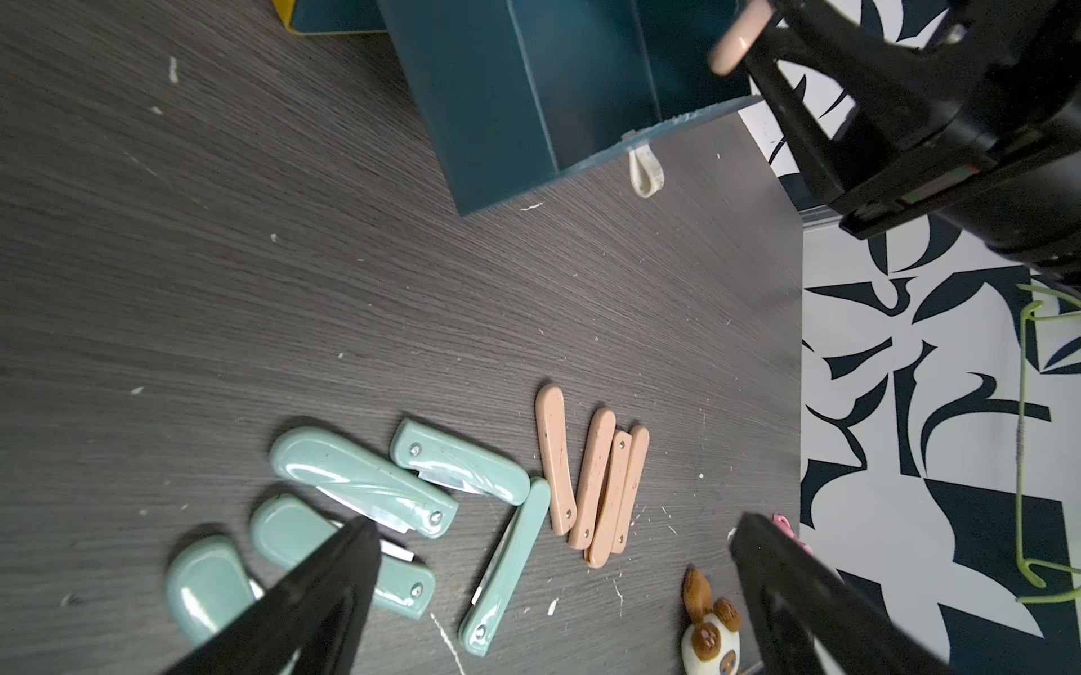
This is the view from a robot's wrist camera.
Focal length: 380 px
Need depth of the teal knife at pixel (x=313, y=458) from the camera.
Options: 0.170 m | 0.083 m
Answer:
0.170 m
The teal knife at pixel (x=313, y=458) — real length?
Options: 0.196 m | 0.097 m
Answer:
0.097 m
